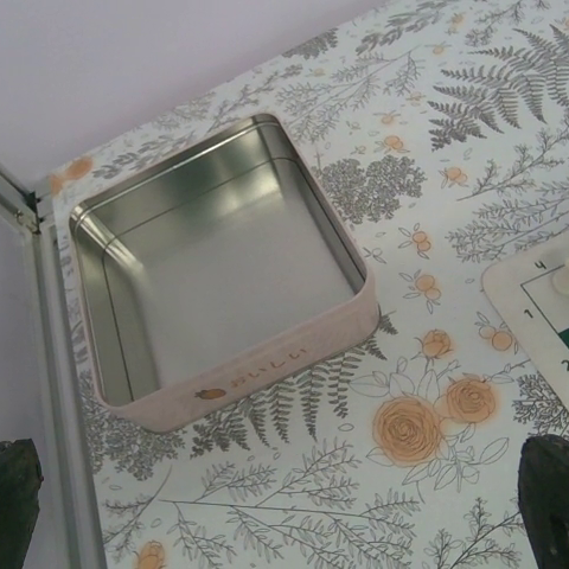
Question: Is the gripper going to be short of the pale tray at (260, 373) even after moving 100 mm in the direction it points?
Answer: Yes.

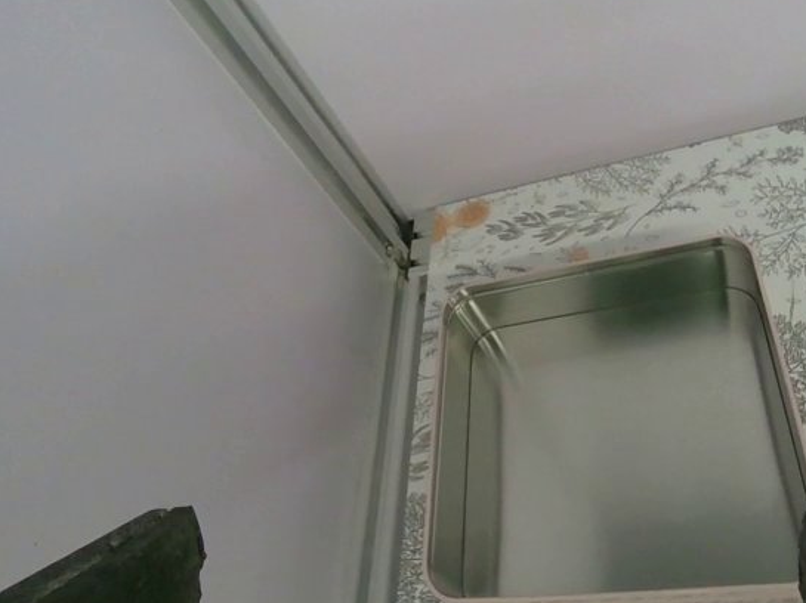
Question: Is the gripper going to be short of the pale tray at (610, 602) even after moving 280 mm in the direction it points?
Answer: No.

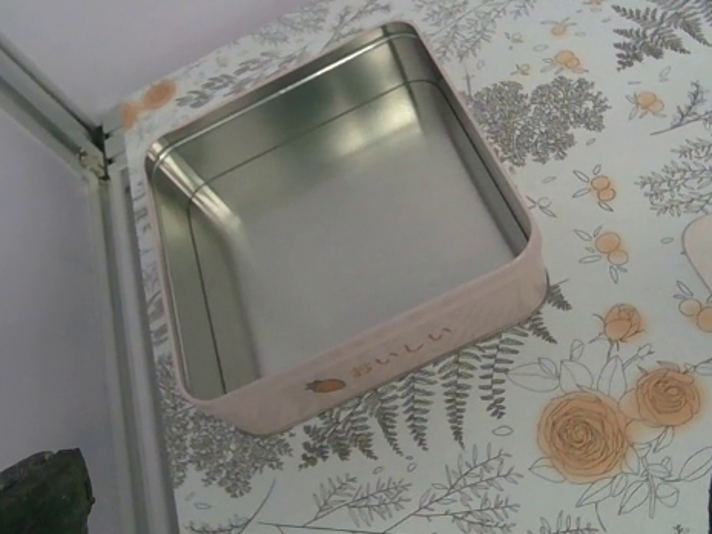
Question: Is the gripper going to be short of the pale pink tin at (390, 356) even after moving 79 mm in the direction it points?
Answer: Yes.

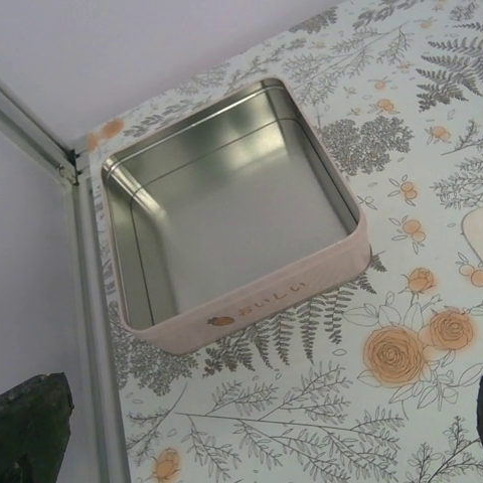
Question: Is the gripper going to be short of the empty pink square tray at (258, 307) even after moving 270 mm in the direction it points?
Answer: No.

